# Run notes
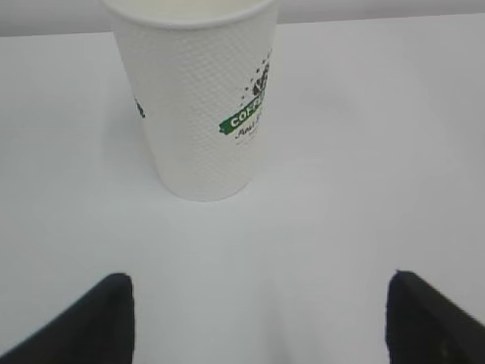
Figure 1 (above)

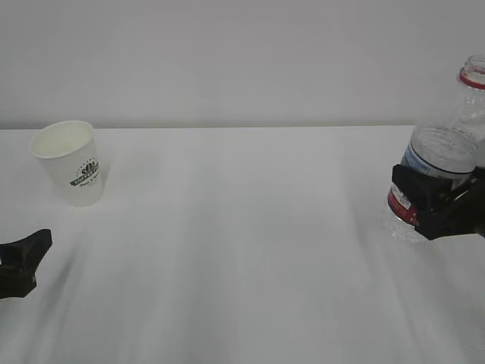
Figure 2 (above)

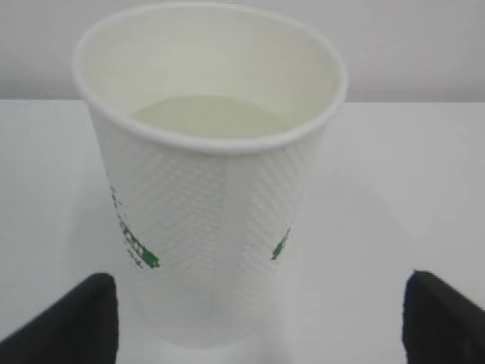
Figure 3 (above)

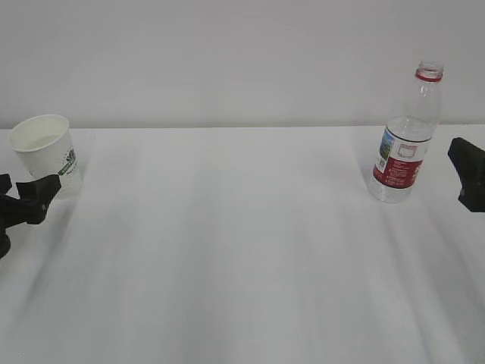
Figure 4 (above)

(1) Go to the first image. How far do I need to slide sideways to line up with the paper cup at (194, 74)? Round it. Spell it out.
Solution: Left three centimetres.
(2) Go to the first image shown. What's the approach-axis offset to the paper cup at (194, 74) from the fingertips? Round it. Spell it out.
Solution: Eleven centimetres.
